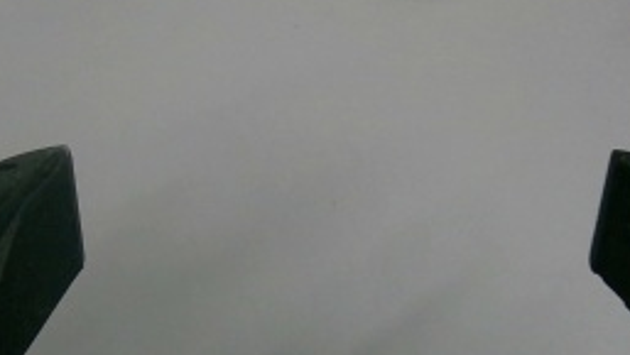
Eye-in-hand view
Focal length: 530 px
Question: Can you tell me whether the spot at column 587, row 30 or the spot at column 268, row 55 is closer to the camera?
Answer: spot at column 268, row 55

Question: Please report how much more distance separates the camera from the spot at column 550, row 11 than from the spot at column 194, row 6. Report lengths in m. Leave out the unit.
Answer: 0.040

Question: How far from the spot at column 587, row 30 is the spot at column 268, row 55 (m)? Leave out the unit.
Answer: 0.156

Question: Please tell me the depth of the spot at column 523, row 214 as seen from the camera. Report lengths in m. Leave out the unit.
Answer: 0.189

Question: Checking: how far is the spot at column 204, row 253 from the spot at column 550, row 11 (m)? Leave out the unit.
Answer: 0.205

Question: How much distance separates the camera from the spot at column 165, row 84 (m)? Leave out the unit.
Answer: 0.192

